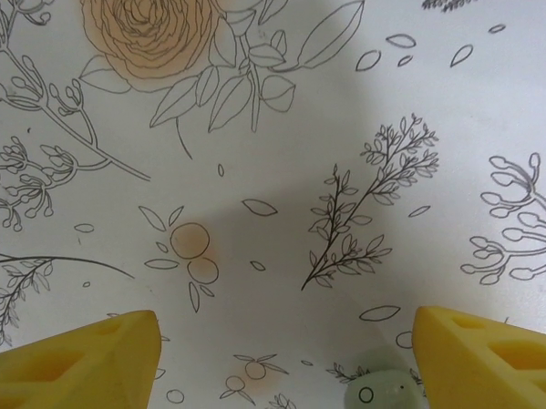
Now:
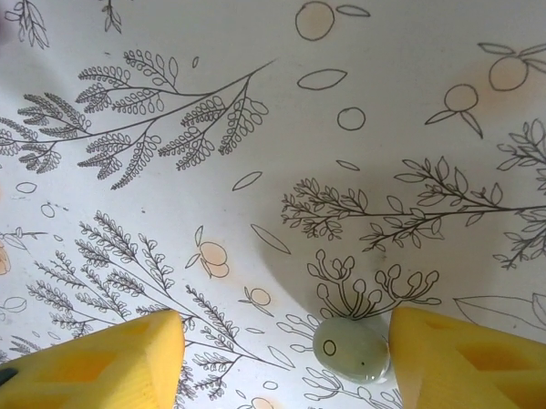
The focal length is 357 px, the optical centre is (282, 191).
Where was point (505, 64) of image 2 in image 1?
[251, 366]
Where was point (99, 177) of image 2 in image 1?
out of view
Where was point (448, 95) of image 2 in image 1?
[226, 382]
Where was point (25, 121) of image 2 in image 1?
out of view
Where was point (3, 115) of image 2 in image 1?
out of view
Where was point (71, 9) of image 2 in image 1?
out of view
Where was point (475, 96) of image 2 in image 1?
[241, 383]
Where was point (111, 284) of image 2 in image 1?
out of view
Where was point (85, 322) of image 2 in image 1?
out of view
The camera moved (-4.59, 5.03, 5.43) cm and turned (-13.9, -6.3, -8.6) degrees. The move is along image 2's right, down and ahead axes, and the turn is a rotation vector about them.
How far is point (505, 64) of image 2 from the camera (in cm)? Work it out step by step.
Match in image 1: (251, 366)
Lens distortion: small
Corrected for the turn = (251, 366) rotated by (13.9, 6.3, 8.6) degrees = (274, 265)
Shift in x = 274 - 505 = -231 px
Pixels from centre = 274 - 282 = -8 px
Depth = (focal length × move right - pixels from centre × move ahead) / shift = (357 × (-4.59) - (-8) × 5.43) / (-231) = (-1638.63 - (-43.44)) / (-231) = -1595.19 / (-231) = 6.9 cm
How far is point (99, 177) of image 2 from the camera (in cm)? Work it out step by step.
Match in image 1: out of view, so can't triangulate
Estimated depth ≈ 11.6 cm
